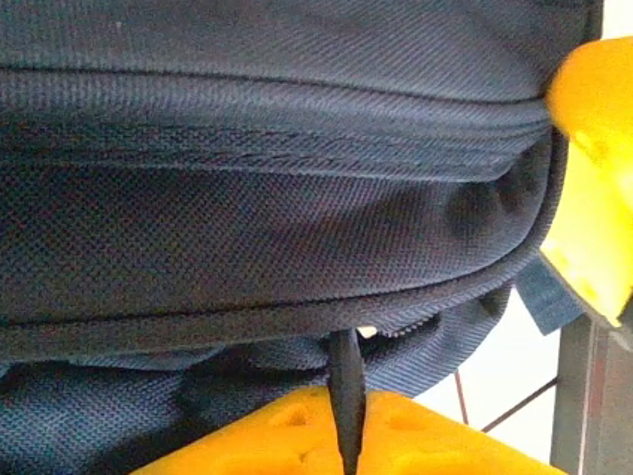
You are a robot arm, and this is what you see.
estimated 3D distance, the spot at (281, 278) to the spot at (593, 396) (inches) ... 10
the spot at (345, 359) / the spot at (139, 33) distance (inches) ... 2
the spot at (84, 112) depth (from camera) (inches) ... 3
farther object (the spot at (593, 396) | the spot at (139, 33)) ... spot at (593, 396)
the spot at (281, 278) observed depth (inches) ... 3
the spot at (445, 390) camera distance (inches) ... 10
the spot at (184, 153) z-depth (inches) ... 3
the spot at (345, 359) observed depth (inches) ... 3
